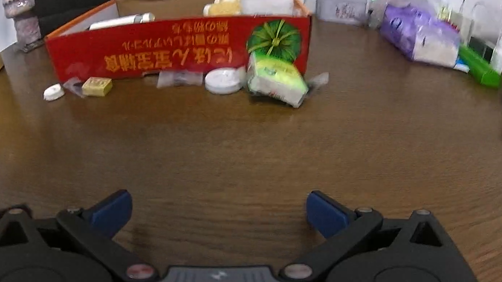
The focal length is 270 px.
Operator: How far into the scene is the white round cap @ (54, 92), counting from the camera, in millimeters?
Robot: 288 mm.
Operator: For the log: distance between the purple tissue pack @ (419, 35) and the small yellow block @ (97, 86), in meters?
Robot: 0.447 m.
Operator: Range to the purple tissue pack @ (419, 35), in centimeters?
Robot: 30.4 cm.
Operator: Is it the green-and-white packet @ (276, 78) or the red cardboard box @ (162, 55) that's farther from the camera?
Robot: The red cardboard box.
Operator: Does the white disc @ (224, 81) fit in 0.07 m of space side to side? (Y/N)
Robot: Y.
